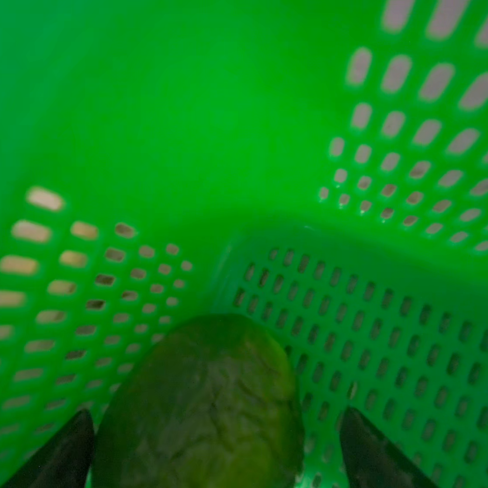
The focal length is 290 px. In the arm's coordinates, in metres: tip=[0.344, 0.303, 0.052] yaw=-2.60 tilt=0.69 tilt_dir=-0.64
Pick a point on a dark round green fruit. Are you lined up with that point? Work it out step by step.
Dark round green fruit: at (199, 435)
Spot straight below the gripper: (214, 424)
Error right in the image ≈ 0.003 m
Error up in the image ≈ 0.004 m
Image right, in the arm's axes = (cos(yaw), sin(yaw)) = (cos(-2.60), sin(-2.60)) = (-0.857, -0.516)
Image up, in the arm's axes = (-sin(yaw), cos(yaw)) = (0.516, -0.857)
Move = error right · image right + error up · image up = 0.003 · (-0.857, -0.516) + 0.004 · (0.516, -0.857) = (-0.001, -0.005) m
Goal = tip + move = (0.344, 0.303) + (-0.001, -0.005) = (0.343, 0.298) m
Length of the move = √((-0.001)² + (-0.005)²) = 0.005 m
Lined up (within 0.02 m)? 0.005 < 0.02, so yes
